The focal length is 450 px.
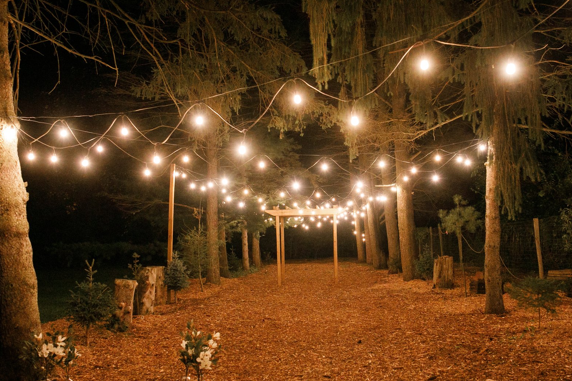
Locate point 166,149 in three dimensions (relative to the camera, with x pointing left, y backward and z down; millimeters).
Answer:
(3672, -14233, -1246)

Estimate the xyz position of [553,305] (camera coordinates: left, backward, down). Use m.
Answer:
(-3.83, -6.15, 1.65)

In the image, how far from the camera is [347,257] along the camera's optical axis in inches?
1085

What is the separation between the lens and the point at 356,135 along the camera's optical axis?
315 inches

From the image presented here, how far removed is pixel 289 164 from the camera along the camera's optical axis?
16.1m

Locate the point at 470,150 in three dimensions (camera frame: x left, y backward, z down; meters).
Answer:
(-5.23, -12.41, -1.13)

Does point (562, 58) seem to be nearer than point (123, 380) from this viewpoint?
No

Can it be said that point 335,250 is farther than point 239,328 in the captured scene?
Yes

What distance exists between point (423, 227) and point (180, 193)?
1188 centimetres

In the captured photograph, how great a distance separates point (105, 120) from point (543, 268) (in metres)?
13.0

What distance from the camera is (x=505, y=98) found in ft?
14.4

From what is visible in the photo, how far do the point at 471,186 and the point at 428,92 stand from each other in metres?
11.6

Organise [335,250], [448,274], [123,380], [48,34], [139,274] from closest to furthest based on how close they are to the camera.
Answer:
[123,380] → [48,34] → [139,274] → [448,274] → [335,250]

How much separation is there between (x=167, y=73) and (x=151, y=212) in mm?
10804

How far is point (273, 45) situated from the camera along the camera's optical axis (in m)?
9.23

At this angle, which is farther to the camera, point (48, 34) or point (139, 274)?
point (139, 274)

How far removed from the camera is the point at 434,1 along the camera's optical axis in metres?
4.50

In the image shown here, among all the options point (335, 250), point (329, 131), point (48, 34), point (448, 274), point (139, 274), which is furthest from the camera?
point (329, 131)

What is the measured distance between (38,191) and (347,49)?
70.2 feet

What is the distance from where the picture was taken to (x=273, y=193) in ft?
50.9

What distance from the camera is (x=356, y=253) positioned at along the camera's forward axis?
30.0 meters

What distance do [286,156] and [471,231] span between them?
7.18 meters

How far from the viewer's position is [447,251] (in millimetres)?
16856
